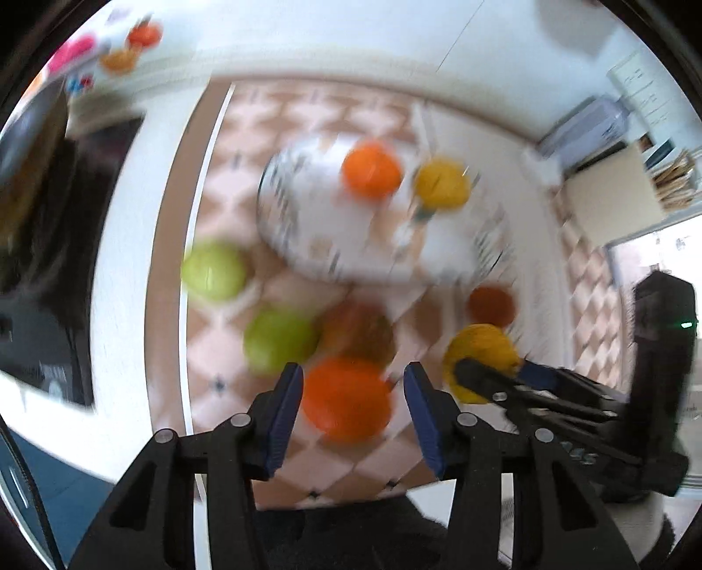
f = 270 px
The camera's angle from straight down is 17°.
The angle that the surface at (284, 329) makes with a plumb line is 67°.
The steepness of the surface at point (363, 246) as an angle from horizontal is 4°.
